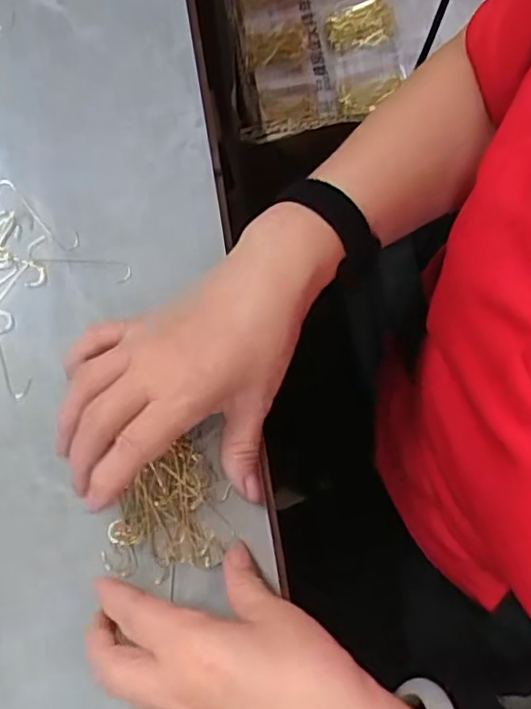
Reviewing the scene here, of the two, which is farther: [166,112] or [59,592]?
[166,112]

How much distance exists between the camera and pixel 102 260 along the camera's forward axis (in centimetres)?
37.1

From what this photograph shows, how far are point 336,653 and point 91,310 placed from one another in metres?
0.226

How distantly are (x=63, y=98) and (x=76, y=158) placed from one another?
0.140 ft

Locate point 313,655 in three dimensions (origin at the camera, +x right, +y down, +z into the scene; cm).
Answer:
(2.0, 12.8, 26.9)

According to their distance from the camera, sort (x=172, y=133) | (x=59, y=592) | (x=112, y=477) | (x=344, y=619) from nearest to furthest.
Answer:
(x=112, y=477) → (x=59, y=592) → (x=172, y=133) → (x=344, y=619)

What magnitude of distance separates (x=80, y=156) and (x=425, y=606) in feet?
1.360

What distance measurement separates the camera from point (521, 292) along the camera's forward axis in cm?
26.6

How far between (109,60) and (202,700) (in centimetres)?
36.3

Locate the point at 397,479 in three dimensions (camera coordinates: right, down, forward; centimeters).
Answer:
(10.1, 9.5, 47.6)

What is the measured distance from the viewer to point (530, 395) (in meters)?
0.267

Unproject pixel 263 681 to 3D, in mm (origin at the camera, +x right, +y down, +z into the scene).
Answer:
(-1, 134, 261)

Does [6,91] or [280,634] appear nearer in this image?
[280,634]

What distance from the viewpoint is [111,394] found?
1.044ft

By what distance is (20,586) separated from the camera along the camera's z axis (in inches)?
13.59

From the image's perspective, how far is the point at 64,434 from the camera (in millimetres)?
333

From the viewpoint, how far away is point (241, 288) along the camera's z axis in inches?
12.28

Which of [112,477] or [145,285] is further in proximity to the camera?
[145,285]

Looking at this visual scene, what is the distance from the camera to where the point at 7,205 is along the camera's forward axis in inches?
14.80

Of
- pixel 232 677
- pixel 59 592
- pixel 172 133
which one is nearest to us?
pixel 232 677

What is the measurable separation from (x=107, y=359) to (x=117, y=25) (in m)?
0.224

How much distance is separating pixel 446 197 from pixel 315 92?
1.189ft

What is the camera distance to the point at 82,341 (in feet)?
1.112
